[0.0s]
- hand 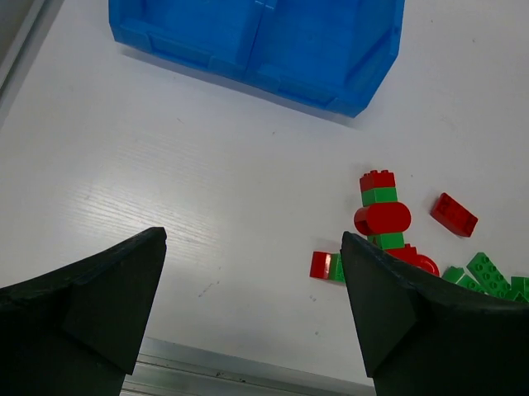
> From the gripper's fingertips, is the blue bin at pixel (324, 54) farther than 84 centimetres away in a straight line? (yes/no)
no
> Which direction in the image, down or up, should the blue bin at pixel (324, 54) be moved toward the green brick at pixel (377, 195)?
down
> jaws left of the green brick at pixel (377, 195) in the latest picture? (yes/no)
yes
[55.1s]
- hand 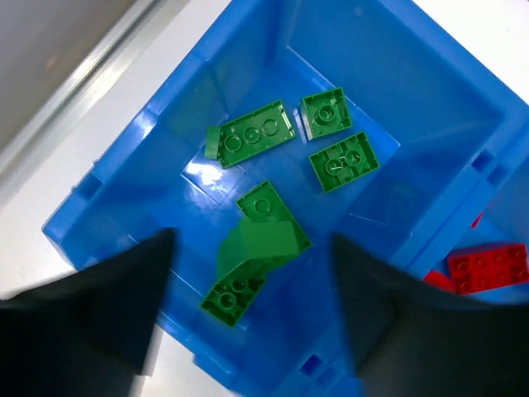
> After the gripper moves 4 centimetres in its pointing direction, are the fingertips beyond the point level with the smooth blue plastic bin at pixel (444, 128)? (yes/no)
no
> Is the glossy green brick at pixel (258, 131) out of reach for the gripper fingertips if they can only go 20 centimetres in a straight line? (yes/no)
no
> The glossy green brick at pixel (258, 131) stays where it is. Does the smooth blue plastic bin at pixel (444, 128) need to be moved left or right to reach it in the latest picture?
left
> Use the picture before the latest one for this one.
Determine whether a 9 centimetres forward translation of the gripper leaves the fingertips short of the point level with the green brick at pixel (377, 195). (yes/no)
yes
